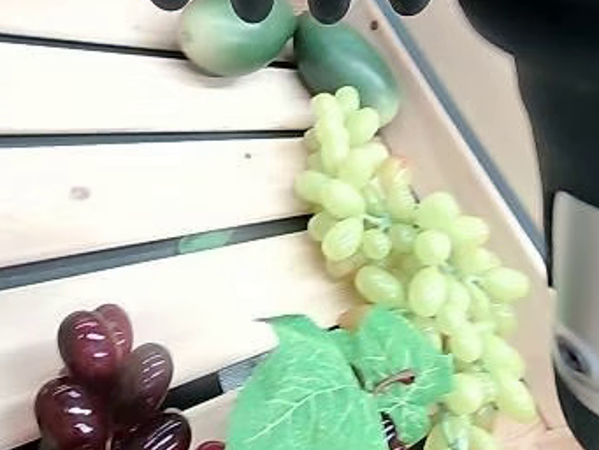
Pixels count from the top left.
Report the depth value at the point at (95, 336). Give it in centimetres. Number only.
Answer: 21.4
From this vantage point, how far off is the point at (53, 348)? Give it in centimetres. Number only.
Answer: 24.4
The point at (561, 190) — depth? Give it in centimetres. Number only.
Answer: 7.7
What's the as-the-crow-flies distance from the point at (561, 190) to the point at (85, 304)? Give it in centimetres. Number only.
Answer: 23.2
the depth at the point at (85, 304)? Give it in centimetres. Number only.
Answer: 25.9
Is the point at (53, 343) or the point at (352, 153) the nearer one?
Answer: point at (53, 343)
